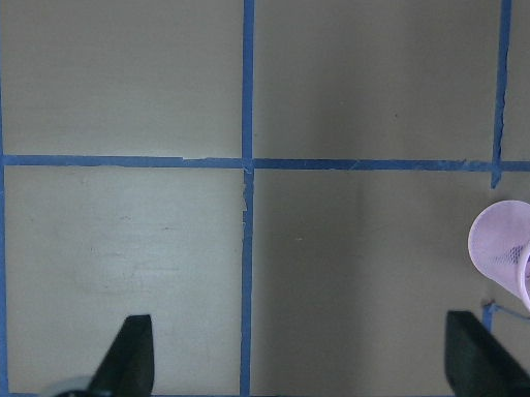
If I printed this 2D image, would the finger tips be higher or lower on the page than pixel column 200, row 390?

Higher

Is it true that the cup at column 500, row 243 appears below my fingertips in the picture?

No

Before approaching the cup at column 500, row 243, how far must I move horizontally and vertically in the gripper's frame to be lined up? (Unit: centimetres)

Right: 19.4 cm / down: 5.1 cm

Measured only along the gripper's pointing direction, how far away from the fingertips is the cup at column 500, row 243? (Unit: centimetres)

Approx. 25.0 cm

